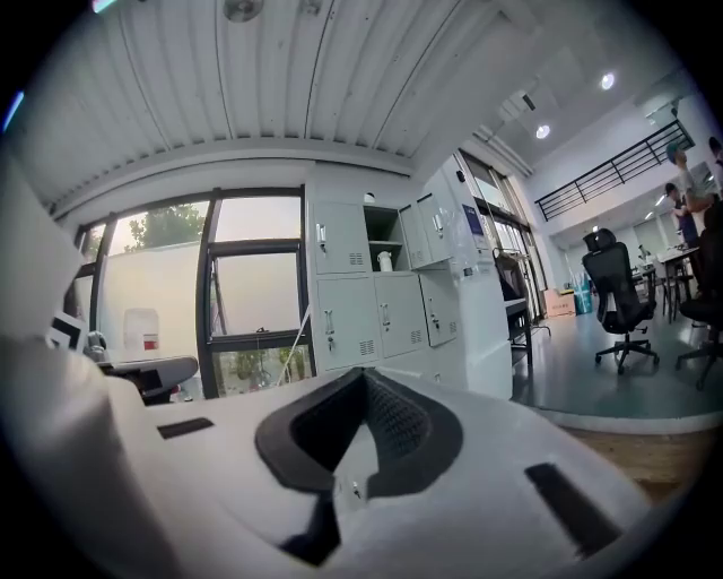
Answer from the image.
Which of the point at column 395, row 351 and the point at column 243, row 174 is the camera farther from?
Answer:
point at column 243, row 174
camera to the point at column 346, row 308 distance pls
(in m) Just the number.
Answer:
0.81
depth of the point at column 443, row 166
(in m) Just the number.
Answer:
2.20
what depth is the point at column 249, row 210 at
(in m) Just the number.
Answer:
1.47
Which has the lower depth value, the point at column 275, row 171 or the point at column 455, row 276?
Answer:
point at column 455, row 276
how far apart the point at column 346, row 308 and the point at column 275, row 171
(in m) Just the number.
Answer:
1.53
